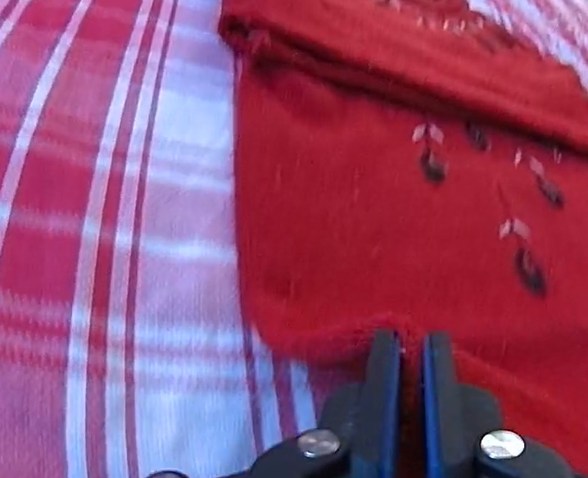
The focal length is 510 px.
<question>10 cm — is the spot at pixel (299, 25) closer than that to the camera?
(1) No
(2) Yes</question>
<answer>(1) No</answer>
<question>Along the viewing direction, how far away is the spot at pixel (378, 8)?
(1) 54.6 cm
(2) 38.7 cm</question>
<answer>(2) 38.7 cm</answer>
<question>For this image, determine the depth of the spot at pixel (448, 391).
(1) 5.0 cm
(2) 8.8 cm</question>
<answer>(2) 8.8 cm</answer>
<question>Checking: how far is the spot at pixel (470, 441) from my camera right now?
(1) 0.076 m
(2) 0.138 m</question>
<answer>(1) 0.076 m</answer>
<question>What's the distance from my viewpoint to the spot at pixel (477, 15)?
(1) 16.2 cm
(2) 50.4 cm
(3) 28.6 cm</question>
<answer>(2) 50.4 cm</answer>
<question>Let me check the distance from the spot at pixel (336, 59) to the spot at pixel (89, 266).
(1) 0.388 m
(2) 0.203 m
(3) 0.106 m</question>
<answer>(2) 0.203 m</answer>
